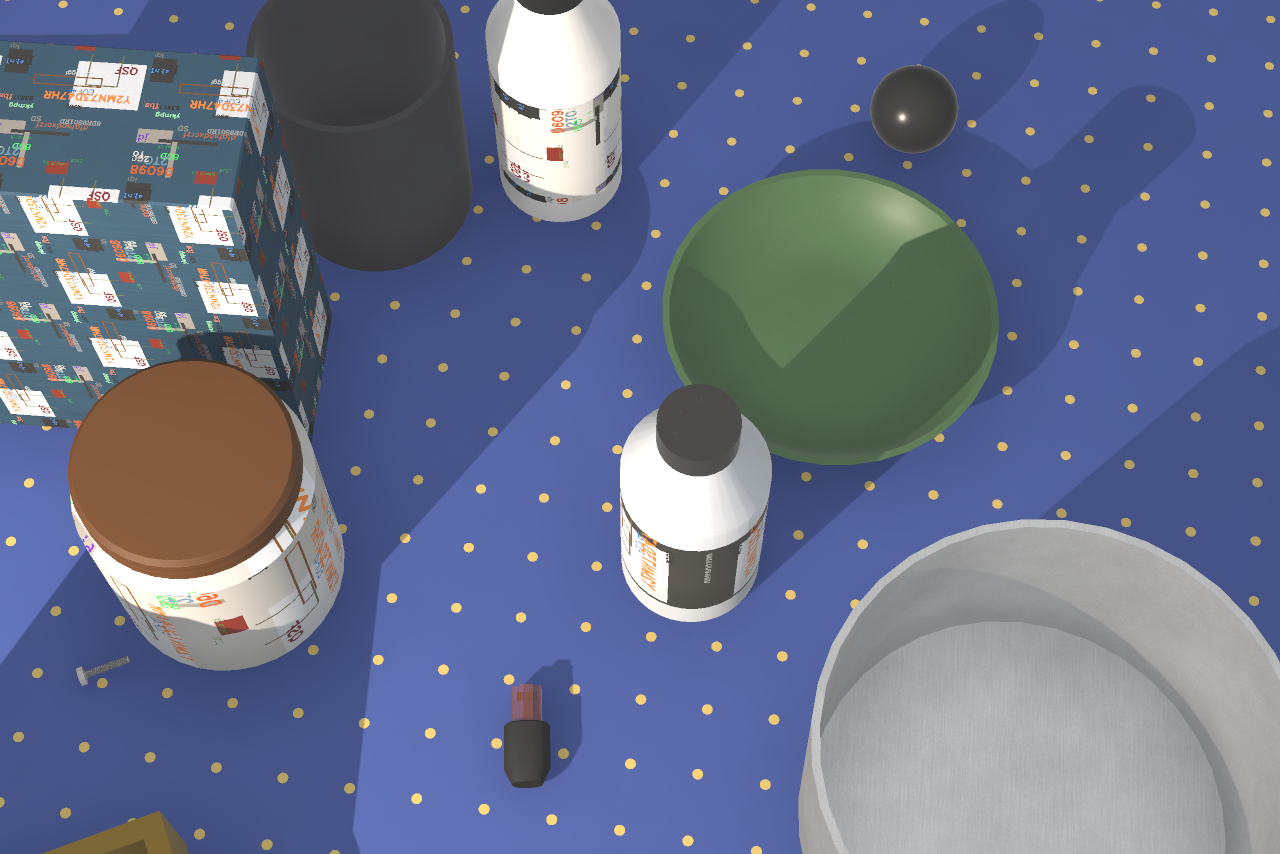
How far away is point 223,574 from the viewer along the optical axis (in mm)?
726

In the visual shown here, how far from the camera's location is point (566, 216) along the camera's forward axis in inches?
35.14

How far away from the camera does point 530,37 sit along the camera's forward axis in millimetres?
793

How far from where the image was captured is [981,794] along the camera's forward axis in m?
0.78

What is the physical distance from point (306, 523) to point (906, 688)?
0.794 feet

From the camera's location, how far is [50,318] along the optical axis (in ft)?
2.50

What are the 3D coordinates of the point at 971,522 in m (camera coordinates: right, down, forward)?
(0.135, 0.039, 0.836)

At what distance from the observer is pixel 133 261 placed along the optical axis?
718mm

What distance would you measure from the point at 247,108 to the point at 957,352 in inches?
12.53

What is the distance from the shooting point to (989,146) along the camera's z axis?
91.4 cm

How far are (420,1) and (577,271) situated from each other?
13.5 cm

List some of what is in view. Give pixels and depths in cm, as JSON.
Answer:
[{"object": "bottle", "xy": [693, 505], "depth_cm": 72.9}, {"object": "ball", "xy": [914, 109], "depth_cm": 88.0}]

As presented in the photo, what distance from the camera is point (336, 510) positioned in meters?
0.84

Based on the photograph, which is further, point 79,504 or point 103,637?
point 103,637

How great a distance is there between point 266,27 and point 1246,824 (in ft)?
1.59

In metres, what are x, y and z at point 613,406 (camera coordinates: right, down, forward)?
(-0.011, -0.009, 0.858)

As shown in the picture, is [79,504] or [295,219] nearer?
[79,504]
